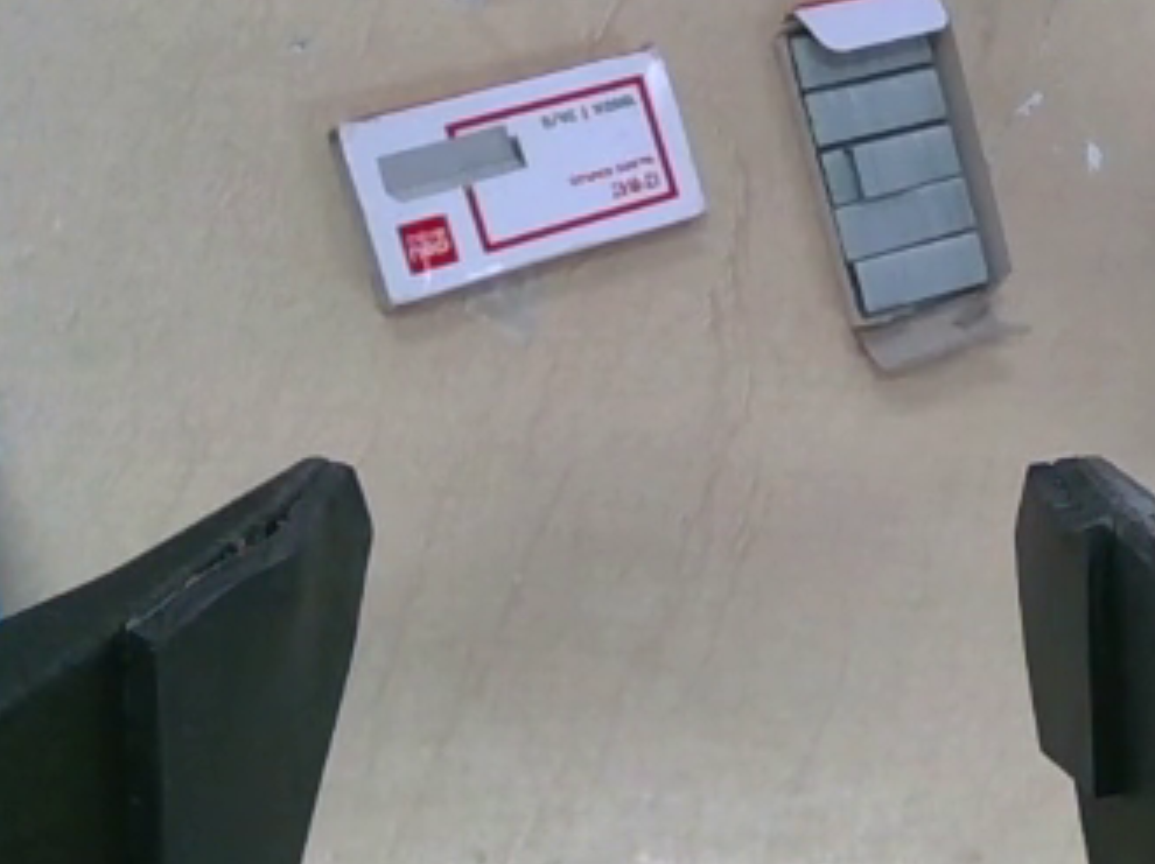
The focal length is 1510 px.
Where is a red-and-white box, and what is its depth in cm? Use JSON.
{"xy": [523, 173], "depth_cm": 30.2}
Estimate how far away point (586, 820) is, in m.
0.310
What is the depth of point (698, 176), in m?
0.333
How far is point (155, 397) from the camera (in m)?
0.286
